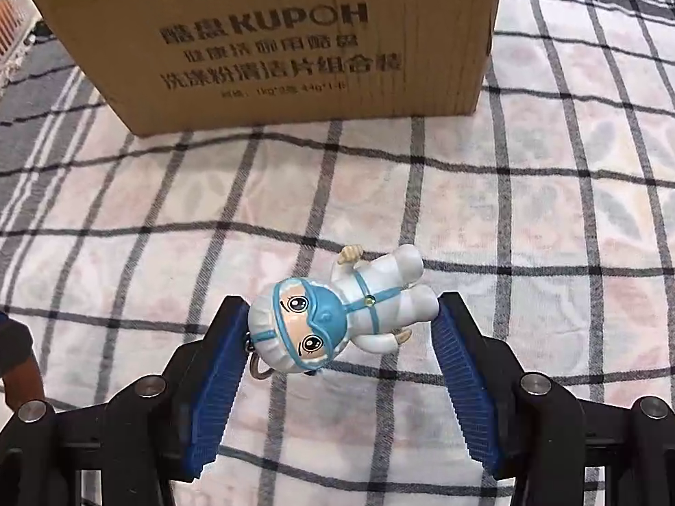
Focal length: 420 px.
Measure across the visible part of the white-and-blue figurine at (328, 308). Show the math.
True size ≈ 5.0 cm
Edges: (249, 328), (426, 285)
Apparent size = √((426 - 249)² + (328 - 285)²) = 182 px
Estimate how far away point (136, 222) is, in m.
0.243
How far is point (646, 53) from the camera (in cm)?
26.5
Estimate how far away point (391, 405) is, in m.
0.180
